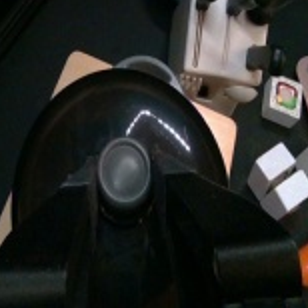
Query: From the camera, how far is the point at (65, 8)?
Result: 15.7 inches.
Query: What's farther from the viewpoint: the point at (246, 292) or the point at (112, 42)?
Result: The point at (112, 42).
Query: Which one is more distant from the lens: the point at (270, 172) or the point at (116, 31)?
Result: The point at (116, 31).
Query: What's nearer the camera in this picture, the point at (12, 82) or the point at (27, 300)?
Result: The point at (27, 300).
Query: From the point at (270, 172), how far is the point at (116, 31)?
Result: 8.7 inches.
